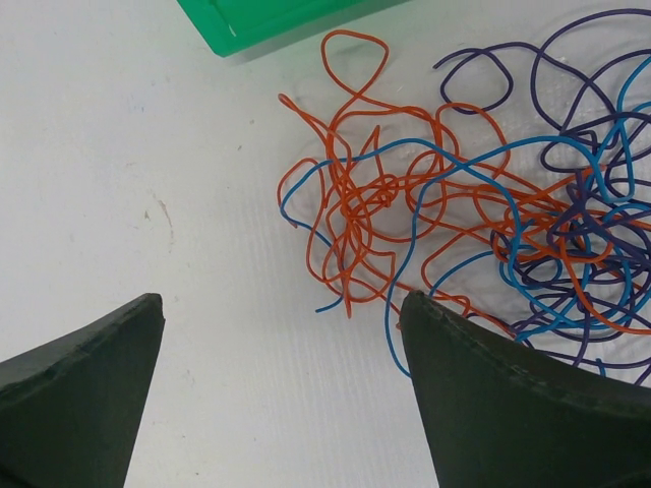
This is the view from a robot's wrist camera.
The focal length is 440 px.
fingertips to the green bin located at x=281, y=20	138mm
